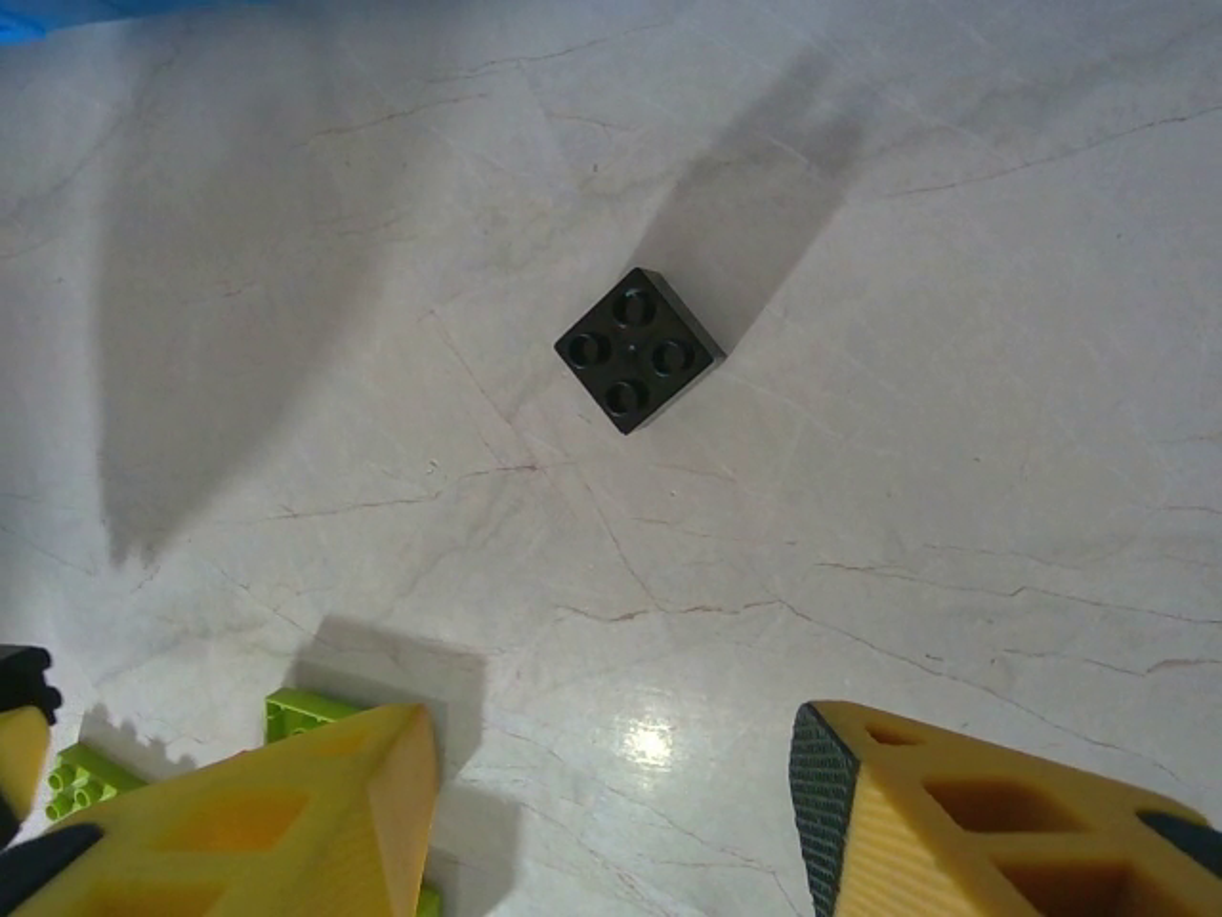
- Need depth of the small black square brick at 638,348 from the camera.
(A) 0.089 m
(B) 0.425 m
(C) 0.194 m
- (C)
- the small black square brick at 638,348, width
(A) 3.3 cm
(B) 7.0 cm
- (A)
